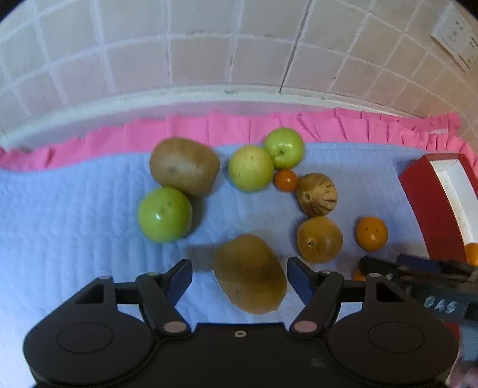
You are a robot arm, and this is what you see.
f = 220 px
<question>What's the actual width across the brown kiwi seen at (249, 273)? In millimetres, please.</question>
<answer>I'd put it at 48mm.</answer>
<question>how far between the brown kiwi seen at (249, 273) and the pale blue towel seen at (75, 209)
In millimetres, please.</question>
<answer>Roughly 169mm.</answer>
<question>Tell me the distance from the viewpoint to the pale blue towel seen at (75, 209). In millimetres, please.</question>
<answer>About 169mm from the camera.</answer>
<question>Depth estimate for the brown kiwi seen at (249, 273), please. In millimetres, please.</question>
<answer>Its depth is about 152mm.</answer>
